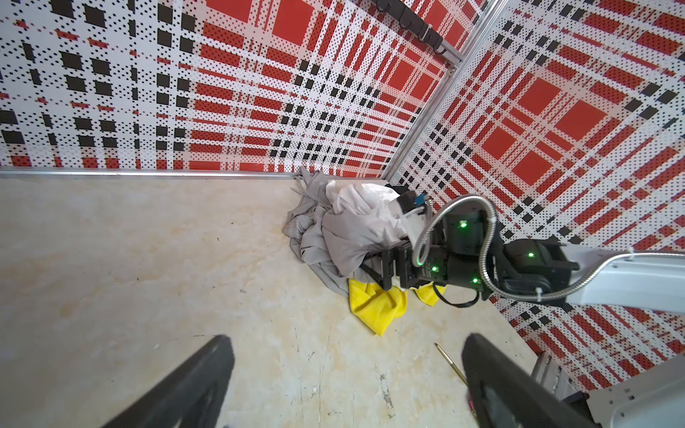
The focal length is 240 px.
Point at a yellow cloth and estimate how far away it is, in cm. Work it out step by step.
Pixel: (376, 305)
Endpoints: (350, 304), (403, 314)
Apparent size = √((403 - 350)² + (314 - 304)²) = 54 px
Real size ≈ 11.8 cm
Depth = focal length · real size / apparent size = 240 · 11.8 / 54 = 52.4 cm
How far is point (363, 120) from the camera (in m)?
0.768
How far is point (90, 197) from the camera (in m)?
0.401
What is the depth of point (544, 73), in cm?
64.4
